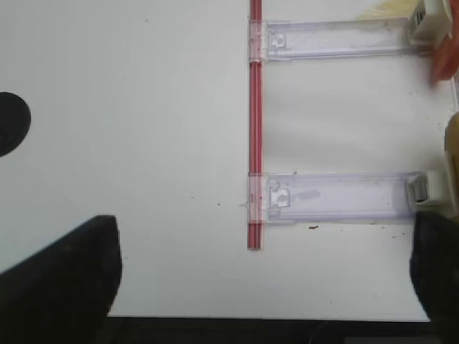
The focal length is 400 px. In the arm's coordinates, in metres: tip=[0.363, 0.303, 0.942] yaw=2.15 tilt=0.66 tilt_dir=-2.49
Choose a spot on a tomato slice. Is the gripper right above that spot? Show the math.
Tomato slice: at (451, 28)
Spot straight below the gripper: (277, 255)
Offset right in the picture ≈ 0.128 m
Offset up in the picture ≈ 0.156 m
Picture right, in the arm's axes = (cos(yaw), sin(yaw)) = (cos(2.15), sin(2.15)) = (-0.547, 0.837)
Picture up, in the arm's axes = (-sin(yaw), cos(yaw)) = (-0.837, -0.547)
Move = offset right × picture right + offset up × picture up = 0.128 × (-0.547, 0.837) + 0.156 × (-0.837, -0.547) = (-0.201, 0.022) m
Target = tip + move = (0.363, 0.303) + (-0.201, 0.022) = (0.162, 0.325) m
Distance to move = √((-0.201)² + 0.022²) = 0.202 m
Lined up (within 0.02 m)? 0.202 ≥ 0.02, so no
